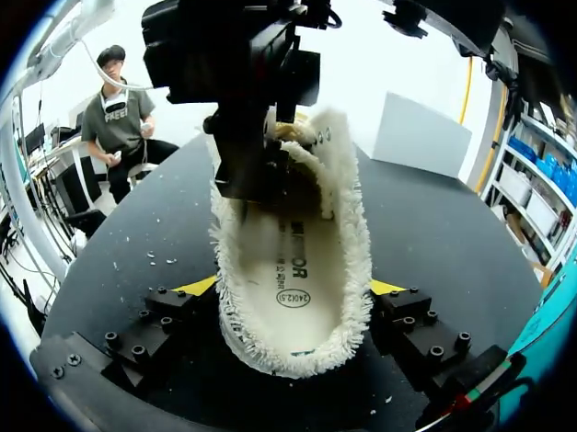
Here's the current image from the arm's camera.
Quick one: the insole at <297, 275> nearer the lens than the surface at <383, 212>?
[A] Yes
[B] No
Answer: [A]
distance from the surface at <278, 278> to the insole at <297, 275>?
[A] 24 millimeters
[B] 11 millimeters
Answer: [B]
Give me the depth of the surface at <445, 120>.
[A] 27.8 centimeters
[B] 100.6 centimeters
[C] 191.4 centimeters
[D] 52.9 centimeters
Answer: [A]
